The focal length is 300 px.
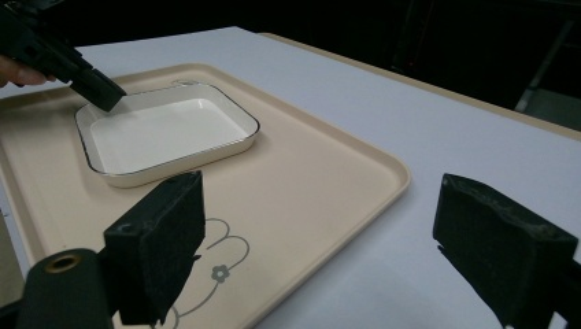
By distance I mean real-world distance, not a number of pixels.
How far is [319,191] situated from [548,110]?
5.354 ft

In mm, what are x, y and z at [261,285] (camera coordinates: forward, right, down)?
(181, -18, 74)

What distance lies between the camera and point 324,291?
185 mm

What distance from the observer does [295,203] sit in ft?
0.787

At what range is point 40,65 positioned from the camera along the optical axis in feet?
0.861

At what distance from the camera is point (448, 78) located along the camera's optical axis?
5.250 feet

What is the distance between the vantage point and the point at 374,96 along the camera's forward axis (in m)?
0.418

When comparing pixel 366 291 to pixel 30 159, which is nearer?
pixel 366 291

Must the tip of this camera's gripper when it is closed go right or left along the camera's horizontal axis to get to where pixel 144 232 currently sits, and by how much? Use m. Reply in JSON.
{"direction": "left", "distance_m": 0.040}

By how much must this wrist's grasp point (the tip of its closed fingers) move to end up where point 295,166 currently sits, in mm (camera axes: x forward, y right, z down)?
(166, -4, -4)

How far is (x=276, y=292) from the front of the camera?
178 millimetres

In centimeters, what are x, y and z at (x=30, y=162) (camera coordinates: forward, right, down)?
(26.3, -23.1, -0.2)

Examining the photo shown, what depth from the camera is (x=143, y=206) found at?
7.4 centimetres

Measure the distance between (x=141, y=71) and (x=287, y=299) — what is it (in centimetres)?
37.7

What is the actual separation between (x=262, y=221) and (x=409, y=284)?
0.354 feet

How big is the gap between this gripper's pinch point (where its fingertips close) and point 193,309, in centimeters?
11.2

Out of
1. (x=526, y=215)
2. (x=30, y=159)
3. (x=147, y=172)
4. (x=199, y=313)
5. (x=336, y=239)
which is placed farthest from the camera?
(x=30, y=159)

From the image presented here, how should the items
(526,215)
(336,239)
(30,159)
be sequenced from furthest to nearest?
(30,159) → (336,239) → (526,215)

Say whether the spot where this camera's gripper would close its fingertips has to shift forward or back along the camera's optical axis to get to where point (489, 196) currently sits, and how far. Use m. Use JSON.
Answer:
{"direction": "back", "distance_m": 0.034}

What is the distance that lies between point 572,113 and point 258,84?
1570 millimetres

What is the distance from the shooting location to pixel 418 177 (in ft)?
0.924

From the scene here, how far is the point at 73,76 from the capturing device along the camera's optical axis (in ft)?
0.923

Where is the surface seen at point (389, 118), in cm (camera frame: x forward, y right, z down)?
(37.0, 12.4, -5.7)

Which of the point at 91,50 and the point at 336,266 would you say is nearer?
the point at 336,266

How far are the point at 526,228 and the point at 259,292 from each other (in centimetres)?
14.6

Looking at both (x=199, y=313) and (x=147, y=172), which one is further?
(x=147, y=172)

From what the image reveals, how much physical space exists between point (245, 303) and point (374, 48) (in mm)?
1666
